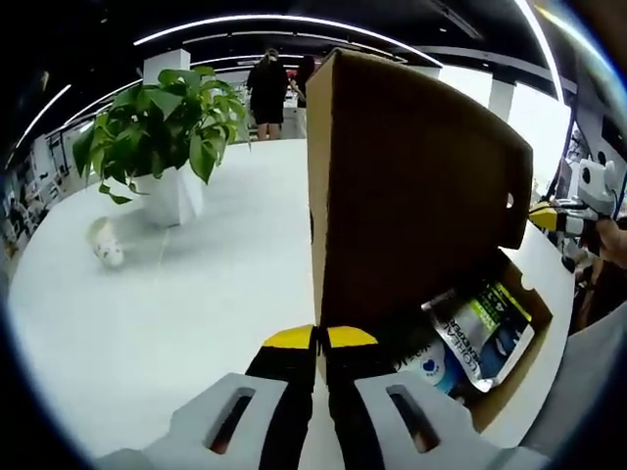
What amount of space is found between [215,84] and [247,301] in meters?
0.398

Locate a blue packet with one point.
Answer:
(432, 364)

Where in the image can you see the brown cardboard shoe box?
(421, 176)

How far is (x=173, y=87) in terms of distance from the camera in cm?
17.4

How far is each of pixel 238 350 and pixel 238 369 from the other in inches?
0.98

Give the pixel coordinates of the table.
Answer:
(147, 322)

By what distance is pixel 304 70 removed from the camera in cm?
208.8

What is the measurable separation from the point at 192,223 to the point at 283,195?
21.6 centimetres

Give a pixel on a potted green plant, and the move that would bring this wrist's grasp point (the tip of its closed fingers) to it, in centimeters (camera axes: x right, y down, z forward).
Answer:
[162, 126], offset (-23.0, -20.7, 8.1)

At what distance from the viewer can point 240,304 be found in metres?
0.246

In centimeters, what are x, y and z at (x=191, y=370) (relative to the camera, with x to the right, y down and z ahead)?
(-14.7, 15.7, 16.2)

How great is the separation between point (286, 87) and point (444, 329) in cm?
290.1

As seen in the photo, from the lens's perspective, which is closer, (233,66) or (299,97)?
(299,97)

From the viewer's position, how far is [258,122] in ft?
7.703

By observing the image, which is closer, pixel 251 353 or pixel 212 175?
pixel 251 353

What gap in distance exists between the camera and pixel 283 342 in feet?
0.284

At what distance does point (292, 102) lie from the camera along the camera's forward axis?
2.565 meters

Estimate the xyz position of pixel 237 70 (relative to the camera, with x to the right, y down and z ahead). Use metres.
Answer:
(-2.521, -4.959, 4.436)

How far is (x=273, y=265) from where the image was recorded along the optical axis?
0.304 meters

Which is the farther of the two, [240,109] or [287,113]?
[287,113]

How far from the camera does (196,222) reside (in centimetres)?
36.6
